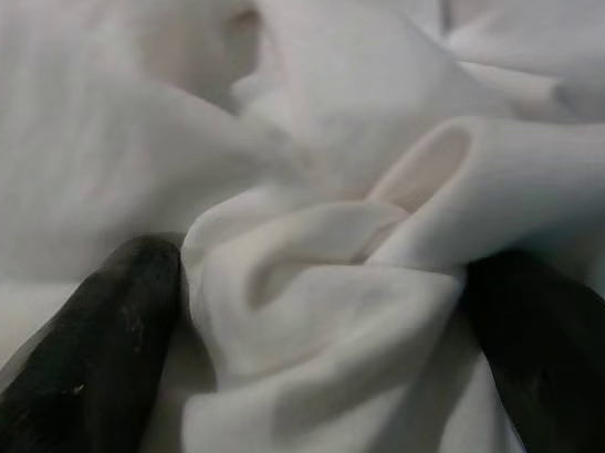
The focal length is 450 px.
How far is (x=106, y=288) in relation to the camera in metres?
0.072

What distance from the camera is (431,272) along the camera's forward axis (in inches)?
2.88

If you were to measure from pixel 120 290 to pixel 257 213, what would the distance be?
2.9 centimetres

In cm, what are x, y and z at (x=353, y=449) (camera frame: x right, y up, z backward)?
(0.8, -3.3, -6.6)

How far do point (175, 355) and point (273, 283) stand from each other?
0.077 feet

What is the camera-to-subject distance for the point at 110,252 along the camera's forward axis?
0.297 feet

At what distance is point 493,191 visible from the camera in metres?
0.068

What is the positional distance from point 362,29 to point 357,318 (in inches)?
2.58

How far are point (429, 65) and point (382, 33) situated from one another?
15 mm

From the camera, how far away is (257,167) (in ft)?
0.299

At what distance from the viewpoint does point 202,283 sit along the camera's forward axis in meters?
0.083

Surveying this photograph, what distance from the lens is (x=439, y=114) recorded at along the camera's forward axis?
0.282 ft

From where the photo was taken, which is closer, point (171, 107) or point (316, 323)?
point (316, 323)

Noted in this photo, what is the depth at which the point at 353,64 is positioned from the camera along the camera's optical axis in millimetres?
92

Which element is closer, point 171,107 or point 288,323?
point 288,323

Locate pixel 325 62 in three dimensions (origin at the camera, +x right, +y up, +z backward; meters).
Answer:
(0.005, 0.034, -0.094)

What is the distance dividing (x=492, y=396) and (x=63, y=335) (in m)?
0.071

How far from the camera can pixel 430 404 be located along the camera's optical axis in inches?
3.02

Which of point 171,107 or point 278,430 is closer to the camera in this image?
point 278,430

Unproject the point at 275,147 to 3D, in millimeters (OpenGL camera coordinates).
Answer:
(-5, 16, -91)

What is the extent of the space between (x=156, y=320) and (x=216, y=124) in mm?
42
